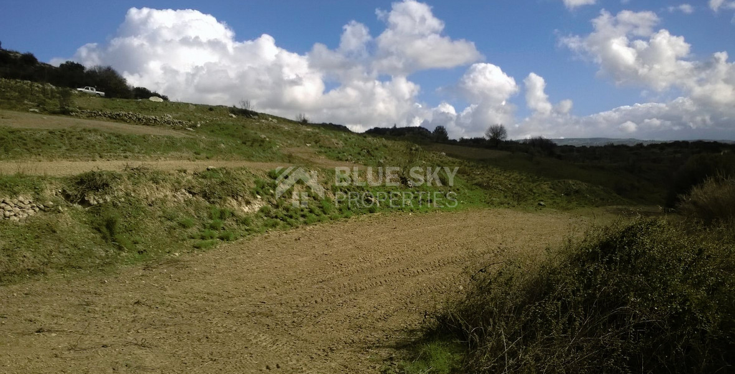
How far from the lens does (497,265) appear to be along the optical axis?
9.77 metres

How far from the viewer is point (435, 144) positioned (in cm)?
4512

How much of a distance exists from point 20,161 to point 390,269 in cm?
1108

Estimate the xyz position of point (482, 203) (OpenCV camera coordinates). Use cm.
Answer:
(552, 79, 2000)

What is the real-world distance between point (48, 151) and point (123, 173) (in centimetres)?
397

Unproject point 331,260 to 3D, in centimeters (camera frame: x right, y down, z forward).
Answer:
(-91, 186, 1060)

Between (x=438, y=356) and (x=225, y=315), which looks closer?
(x=438, y=356)

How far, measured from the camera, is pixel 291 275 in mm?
9422

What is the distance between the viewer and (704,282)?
5.23 m

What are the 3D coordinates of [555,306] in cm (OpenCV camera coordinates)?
(232, 148, 514)

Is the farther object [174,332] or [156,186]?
[156,186]

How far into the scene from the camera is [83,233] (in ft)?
30.4

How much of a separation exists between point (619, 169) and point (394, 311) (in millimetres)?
45304

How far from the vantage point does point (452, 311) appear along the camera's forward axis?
247 inches

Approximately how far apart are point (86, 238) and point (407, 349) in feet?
24.7

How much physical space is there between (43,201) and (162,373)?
21.6ft

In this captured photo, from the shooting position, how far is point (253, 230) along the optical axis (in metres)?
12.1

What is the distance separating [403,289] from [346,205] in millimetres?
7391

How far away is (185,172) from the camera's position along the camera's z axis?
12992 mm

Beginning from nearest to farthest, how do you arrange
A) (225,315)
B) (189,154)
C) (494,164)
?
(225,315) < (189,154) < (494,164)

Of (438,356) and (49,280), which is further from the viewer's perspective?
(49,280)

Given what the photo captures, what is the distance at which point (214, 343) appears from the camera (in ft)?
20.8

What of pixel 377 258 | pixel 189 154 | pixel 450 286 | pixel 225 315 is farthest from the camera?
pixel 189 154
